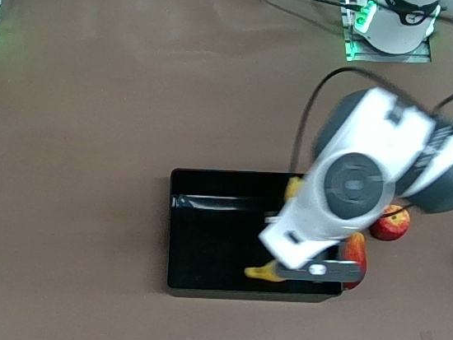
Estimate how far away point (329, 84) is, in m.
1.229
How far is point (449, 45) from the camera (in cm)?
125.6
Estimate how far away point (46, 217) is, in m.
1.126
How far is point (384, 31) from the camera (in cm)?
121.7
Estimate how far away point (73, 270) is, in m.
1.090
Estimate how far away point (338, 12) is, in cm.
129.3
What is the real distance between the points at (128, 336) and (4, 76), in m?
0.665
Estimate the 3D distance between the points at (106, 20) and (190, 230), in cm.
55.7
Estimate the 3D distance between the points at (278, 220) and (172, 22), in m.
0.754
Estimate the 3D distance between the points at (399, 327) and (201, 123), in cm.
59.1
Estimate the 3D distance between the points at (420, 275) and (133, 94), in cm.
72.5
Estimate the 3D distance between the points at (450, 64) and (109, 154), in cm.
81.4
